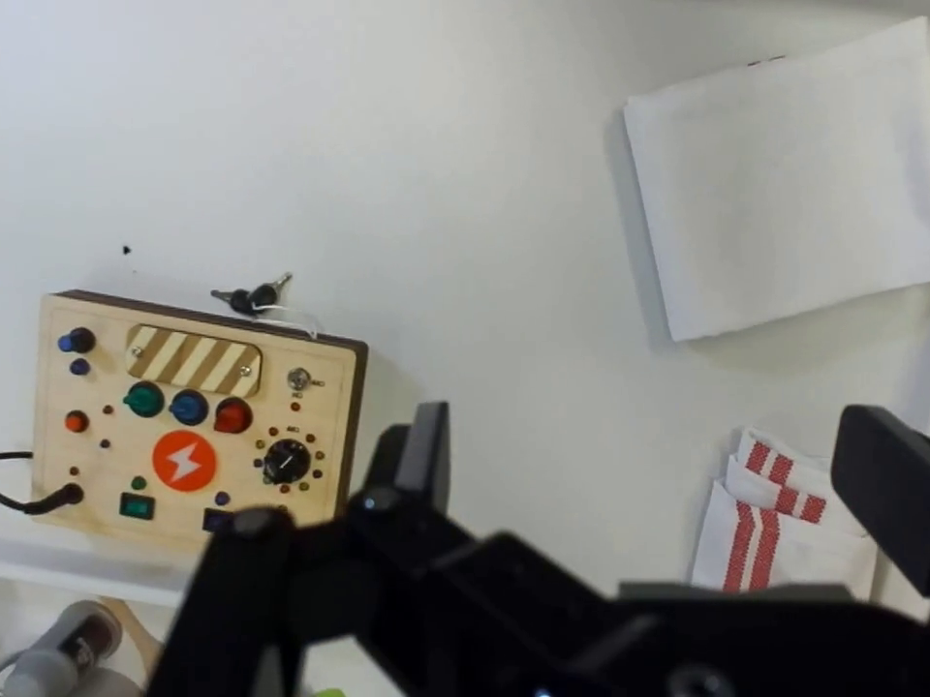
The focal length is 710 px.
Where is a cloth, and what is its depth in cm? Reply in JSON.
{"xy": [803, 219], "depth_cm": 42.8}
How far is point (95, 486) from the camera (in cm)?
45.4
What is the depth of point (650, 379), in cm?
45.3
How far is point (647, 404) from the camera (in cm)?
45.5
